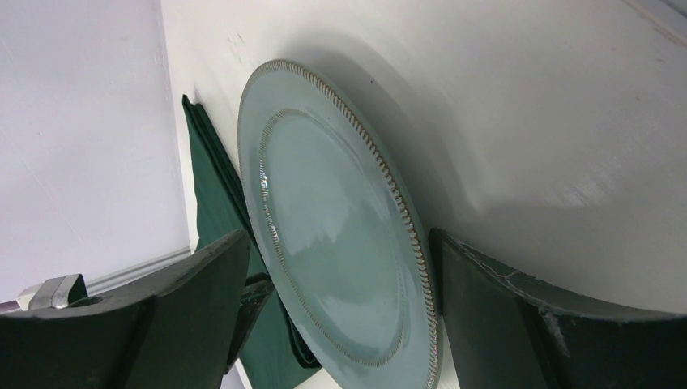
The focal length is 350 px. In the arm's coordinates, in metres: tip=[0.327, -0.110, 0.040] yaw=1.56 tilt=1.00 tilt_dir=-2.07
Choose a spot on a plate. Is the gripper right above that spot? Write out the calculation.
Plate: at (339, 237)
Where the gripper would land: (381, 217)
Gap right in the picture: about -0.039 m
Gap up in the picture: about -0.033 m
Picture right, in the arm's axes = (cos(yaw), sin(yaw)) = (cos(1.56), sin(1.56)) = (0.011, 1.000)
Picture up, in the arm's axes = (-sin(yaw), cos(yaw)) = (-1.000, 0.011)
Move = gap right * picture right + gap up * picture up = -0.039 * (0.011, 1.000) + (-0.033) * (-1.000, 0.011) = (0.033, -0.039) m
Goal = tip + move = (0.327, -0.110) + (0.033, -0.039) = (0.360, -0.149) m
Distance to move = sqrt(0.033^2 + (-0.039)^2) = 0.051 m
Lined up (within 0.02 m)? 0.051 >= 0.02, so no
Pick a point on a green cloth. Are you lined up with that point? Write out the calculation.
Green cloth: at (261, 356)
Where the gripper would land: (381, 217)
Gap right in the picture: about -0.253 m
Gap up in the picture: about -0.371 m
Picture right, in the arm's axes = (cos(yaw), sin(yaw)) = (cos(1.56), sin(1.56)) = (0.011, 1.000)
Picture up, in the arm's axes = (-sin(yaw), cos(yaw)) = (-1.000, 0.011)
Move = gap right * picture right + gap up * picture up = -0.253 * (0.011, 1.000) + (-0.371) * (-1.000, 0.011) = (0.368, -0.257) m
Goal = tip + move = (0.327, -0.110) + (0.368, -0.257) = (0.695, -0.367) m
Distance to move = sqrt(0.368^2 + (-0.257)^2) = 0.449 m
Lined up (within 0.02 m)? 0.449 >= 0.02, so no
